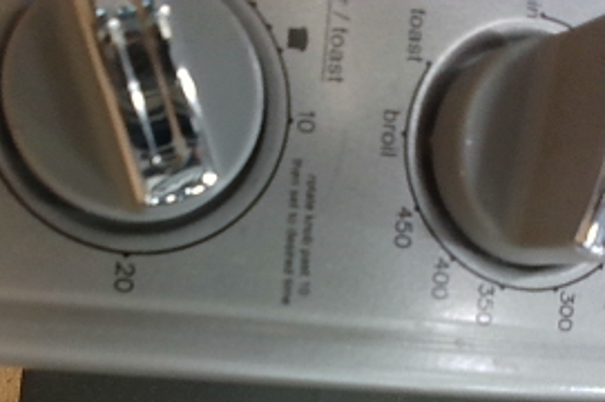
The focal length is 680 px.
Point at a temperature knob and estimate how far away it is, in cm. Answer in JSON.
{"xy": [527, 146], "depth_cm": 9.8}
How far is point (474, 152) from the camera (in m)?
0.10
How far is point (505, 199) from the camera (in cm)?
9.8
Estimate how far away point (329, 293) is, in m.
0.10
